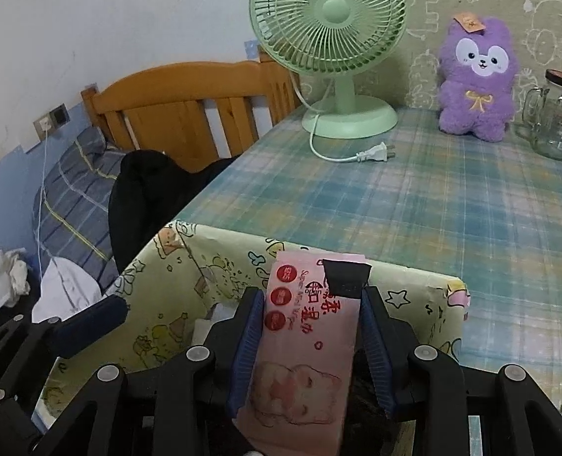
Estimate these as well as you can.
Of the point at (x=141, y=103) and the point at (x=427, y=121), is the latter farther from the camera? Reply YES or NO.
NO
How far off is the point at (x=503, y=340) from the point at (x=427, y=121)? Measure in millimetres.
417
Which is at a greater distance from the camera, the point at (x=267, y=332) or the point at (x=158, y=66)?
point at (x=158, y=66)
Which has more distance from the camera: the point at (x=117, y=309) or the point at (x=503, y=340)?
point at (x=503, y=340)
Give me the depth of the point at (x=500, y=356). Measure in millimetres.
175
